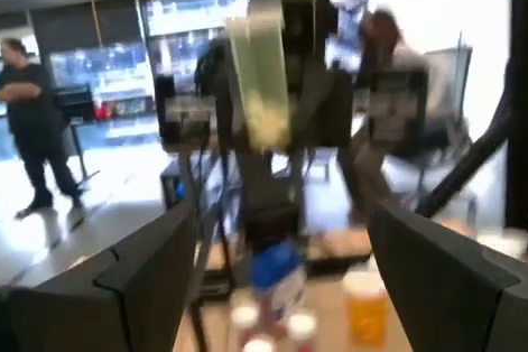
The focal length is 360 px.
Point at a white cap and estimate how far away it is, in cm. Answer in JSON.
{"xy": [303, 320], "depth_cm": 33.7}
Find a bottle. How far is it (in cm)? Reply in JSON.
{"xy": [246, 313], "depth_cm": 36.0}
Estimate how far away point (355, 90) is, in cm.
24.9
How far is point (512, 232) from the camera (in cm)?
49.8
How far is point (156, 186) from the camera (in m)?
3.711
